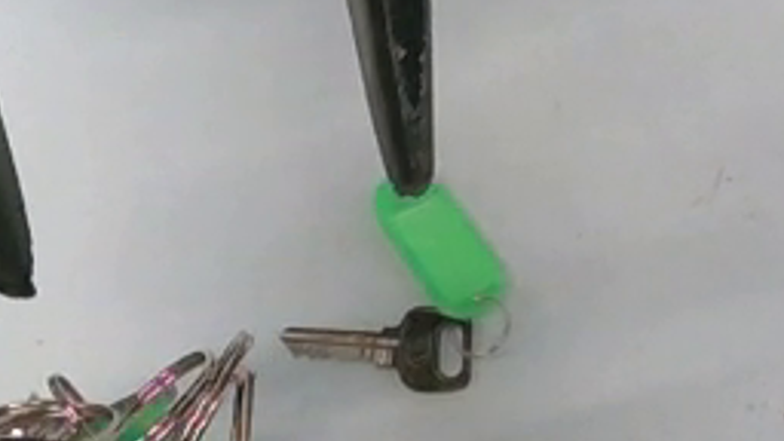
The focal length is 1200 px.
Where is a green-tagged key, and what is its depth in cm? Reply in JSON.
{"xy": [430, 231], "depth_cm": 33.7}
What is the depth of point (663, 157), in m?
0.341
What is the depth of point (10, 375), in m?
0.340
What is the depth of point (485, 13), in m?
0.362
